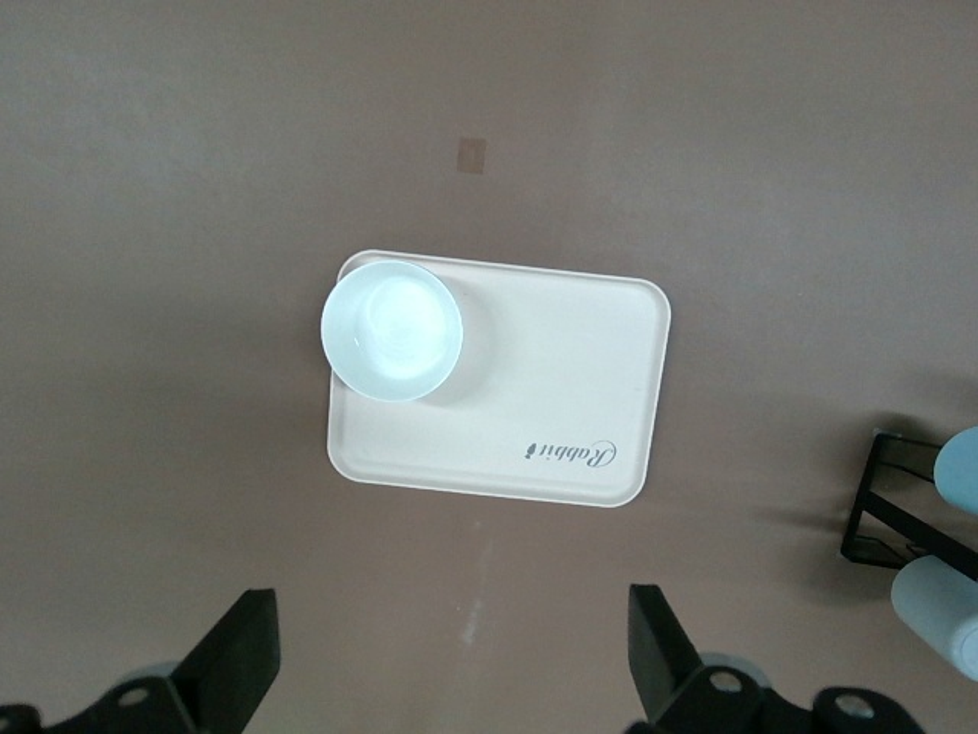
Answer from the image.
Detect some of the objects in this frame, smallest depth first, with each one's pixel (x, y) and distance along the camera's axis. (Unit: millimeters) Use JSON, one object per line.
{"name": "white bowl", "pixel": [391, 331], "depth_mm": 541}
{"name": "white rectangular tray", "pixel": [552, 392], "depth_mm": 563}
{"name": "black metal rack", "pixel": [916, 459], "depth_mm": 571}

